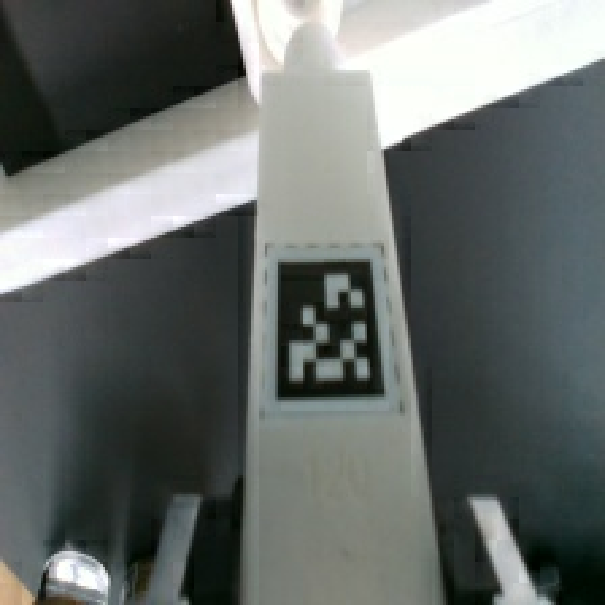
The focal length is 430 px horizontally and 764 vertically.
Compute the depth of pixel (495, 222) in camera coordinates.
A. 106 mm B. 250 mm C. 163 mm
B
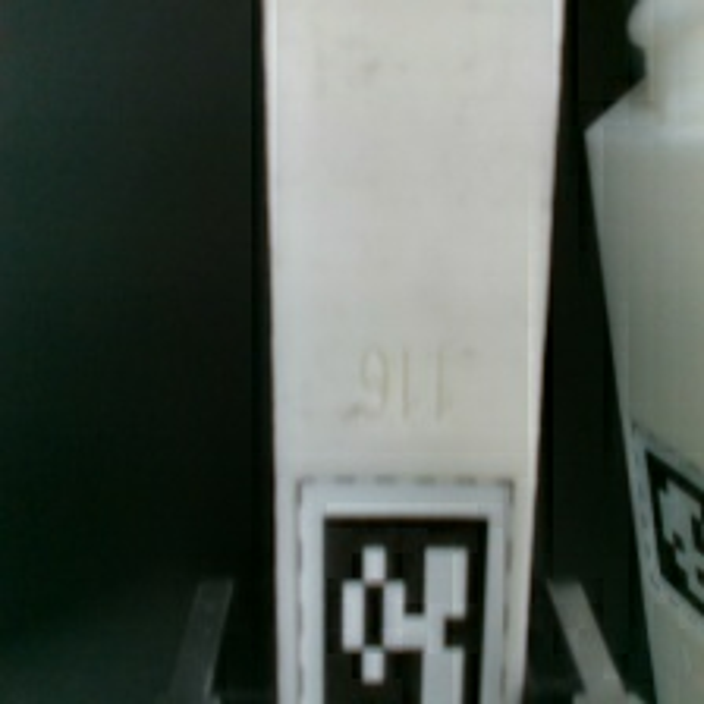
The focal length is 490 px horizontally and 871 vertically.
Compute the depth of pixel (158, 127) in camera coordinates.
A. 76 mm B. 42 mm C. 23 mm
A
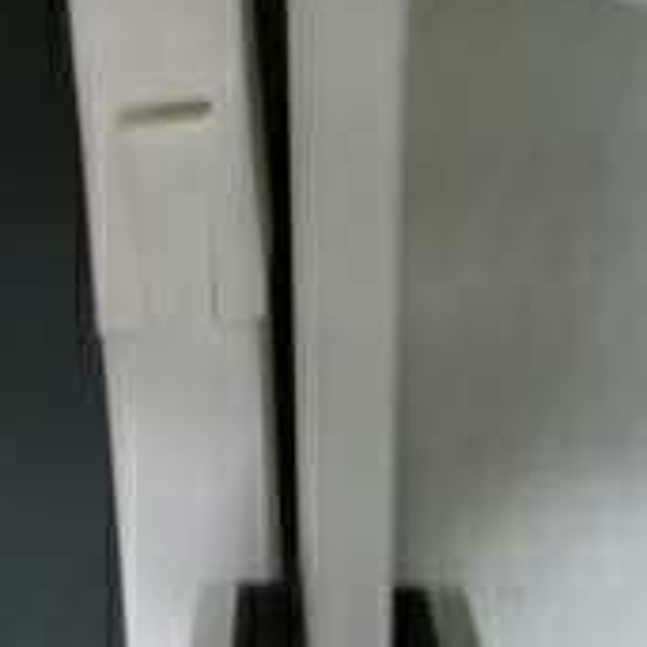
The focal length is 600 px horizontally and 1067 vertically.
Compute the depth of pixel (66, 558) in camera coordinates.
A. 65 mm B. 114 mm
B
